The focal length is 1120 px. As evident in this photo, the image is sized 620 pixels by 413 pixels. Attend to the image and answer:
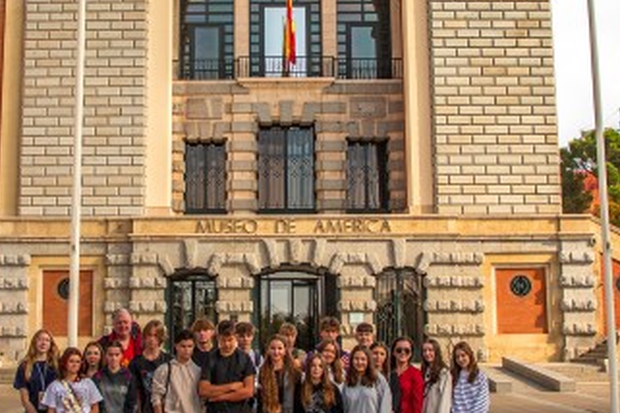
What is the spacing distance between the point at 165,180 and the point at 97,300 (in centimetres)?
414

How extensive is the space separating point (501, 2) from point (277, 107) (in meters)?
7.64

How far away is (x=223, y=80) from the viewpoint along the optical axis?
116ft

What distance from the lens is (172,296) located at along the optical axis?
31593 millimetres

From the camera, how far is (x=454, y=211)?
32.8 meters

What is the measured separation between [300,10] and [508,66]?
7159 millimetres

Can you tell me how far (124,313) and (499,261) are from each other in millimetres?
20955

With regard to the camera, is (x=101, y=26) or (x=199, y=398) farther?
(x=101, y=26)

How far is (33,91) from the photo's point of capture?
33780mm

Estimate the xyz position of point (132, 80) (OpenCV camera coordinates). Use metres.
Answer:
(-5.32, -3.78, 33.32)

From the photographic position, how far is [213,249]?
30.9m

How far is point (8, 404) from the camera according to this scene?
2383 cm

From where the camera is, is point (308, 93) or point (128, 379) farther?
point (308, 93)

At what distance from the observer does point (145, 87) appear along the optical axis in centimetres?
3338

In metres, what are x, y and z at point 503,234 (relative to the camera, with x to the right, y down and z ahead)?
(5.43, 0.77, 31.79)

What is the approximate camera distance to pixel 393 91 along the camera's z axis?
1391 inches

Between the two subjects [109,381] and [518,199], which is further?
[518,199]

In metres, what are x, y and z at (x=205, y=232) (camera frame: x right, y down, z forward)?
(-2.87, 0.71, 30.94)

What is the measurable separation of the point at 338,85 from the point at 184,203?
6141mm

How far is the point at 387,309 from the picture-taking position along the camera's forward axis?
31.5 m

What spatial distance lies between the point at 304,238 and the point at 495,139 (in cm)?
676
